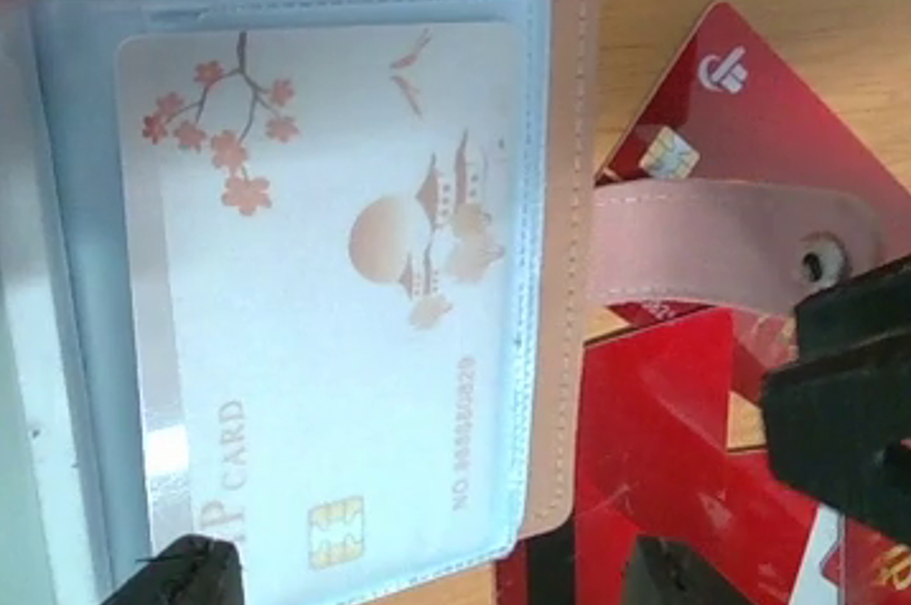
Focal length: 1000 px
<question>Down or up — which way should the gripper shift in the frame to retreat from the blossom-printed card?
(a) down
(b) up</question>
<answer>(a)</answer>
<question>Lateral avoidance of the blossom-printed card: which direction should the gripper move?
(a) left
(b) right</question>
<answer>(b)</answer>
